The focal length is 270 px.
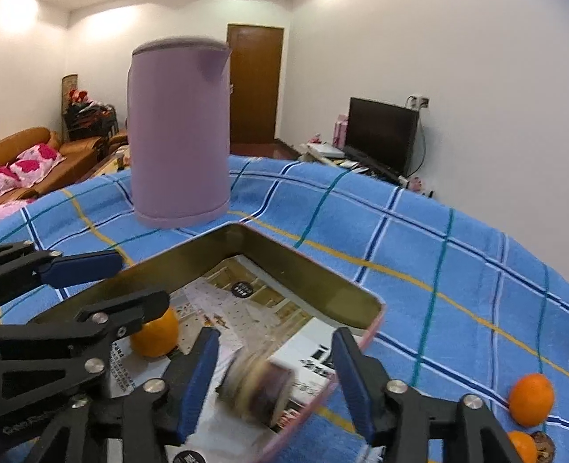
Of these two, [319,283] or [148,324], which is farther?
[319,283]

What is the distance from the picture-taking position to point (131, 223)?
1.010 feet

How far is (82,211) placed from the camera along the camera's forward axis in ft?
0.986

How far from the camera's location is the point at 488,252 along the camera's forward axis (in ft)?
0.818

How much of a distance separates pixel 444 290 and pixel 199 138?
11.85 inches

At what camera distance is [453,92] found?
3.945 feet

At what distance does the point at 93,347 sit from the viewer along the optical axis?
0.252 ft

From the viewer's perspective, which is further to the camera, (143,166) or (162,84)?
(143,166)

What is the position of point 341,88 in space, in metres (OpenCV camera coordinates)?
(0.565, -1.411, 2.361)

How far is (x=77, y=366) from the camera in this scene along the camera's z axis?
0.061 m

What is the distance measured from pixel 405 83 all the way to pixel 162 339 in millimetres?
2037

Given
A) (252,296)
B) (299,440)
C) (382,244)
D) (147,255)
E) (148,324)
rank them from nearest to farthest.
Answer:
(299,440) → (148,324) → (252,296) → (147,255) → (382,244)

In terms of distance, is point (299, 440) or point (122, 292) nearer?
point (299, 440)

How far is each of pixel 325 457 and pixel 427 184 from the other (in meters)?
1.714

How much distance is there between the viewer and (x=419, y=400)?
6.4 cm

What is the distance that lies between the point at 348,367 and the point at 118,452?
0.436ft

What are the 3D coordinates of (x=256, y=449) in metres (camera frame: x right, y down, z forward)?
(-0.014, 0.115, 0.110)

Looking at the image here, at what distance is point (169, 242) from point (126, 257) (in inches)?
2.07

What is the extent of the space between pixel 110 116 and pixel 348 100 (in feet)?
10.068

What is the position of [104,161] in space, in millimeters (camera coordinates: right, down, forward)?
(-1382, -590, 1730)

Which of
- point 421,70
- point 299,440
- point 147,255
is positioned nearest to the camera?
point 299,440

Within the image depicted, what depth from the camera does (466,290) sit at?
232 mm

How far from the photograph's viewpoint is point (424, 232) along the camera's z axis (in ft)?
0.921
